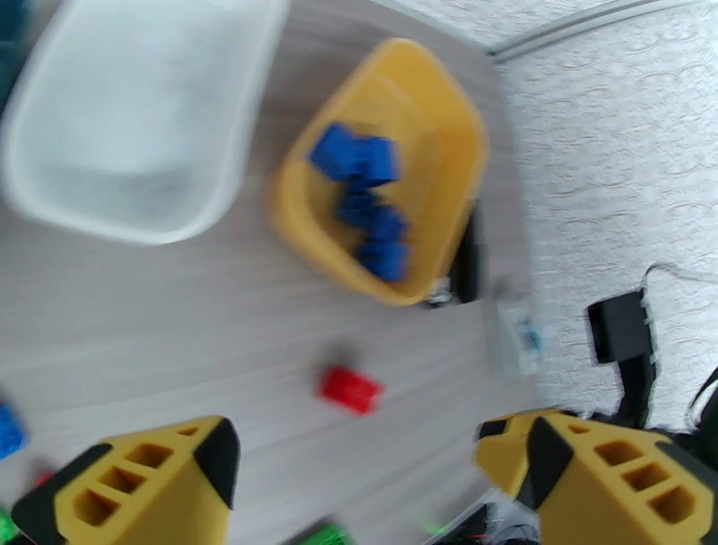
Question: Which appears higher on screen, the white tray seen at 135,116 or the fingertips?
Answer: The white tray seen at 135,116.

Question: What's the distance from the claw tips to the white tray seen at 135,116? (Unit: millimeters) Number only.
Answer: 274

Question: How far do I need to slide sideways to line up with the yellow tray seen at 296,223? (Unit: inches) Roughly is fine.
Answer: left by 2

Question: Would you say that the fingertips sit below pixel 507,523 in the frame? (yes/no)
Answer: No.

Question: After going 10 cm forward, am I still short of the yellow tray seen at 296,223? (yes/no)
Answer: Yes.

